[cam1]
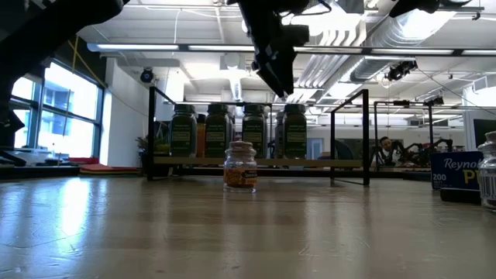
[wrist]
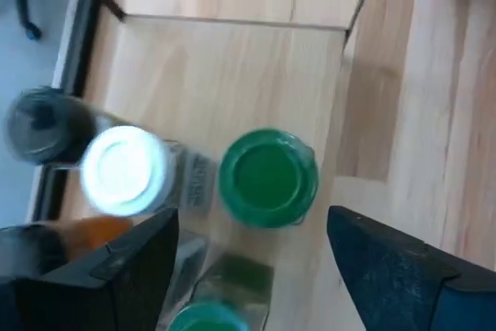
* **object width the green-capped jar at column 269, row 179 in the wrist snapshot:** 0.044 m
